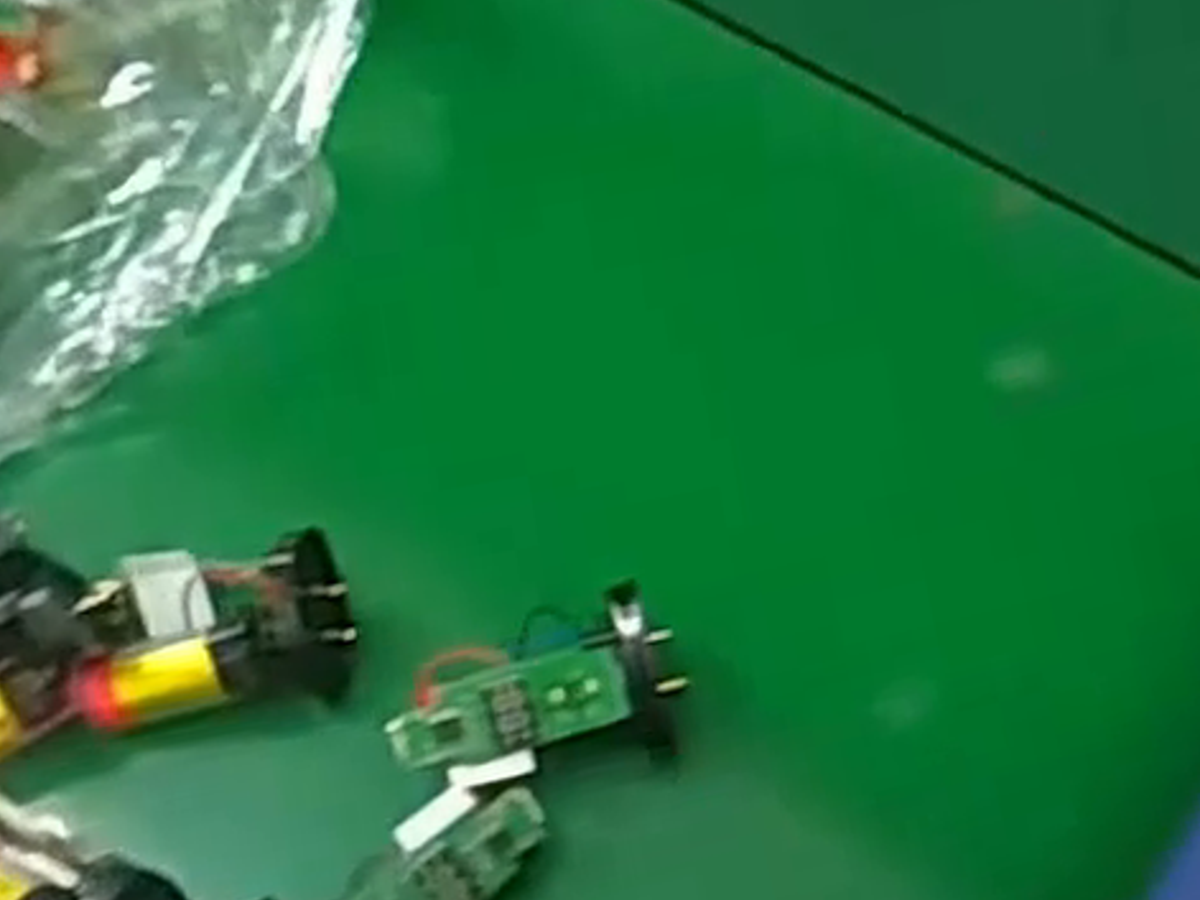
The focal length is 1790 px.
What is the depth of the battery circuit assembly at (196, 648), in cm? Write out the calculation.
Edge pixels: (73, 675), (360, 634)
True span ≈ 5.7 cm
Apparent span = √((360 − 73)² + (675 − 634)²) = 290 px
Depth = focal length × true span / apparent span = 1790 × 5.7 / 290 = 35.2 cm
